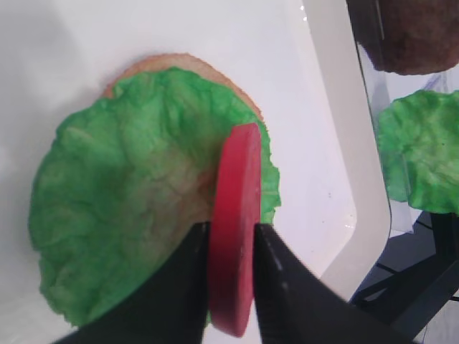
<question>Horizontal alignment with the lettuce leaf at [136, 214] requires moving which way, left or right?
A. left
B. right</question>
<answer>A</answer>
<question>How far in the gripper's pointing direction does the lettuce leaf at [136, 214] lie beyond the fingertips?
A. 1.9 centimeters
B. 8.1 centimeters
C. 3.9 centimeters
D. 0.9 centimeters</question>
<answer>A</answer>
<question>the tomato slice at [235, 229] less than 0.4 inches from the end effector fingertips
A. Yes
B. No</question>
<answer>B</answer>
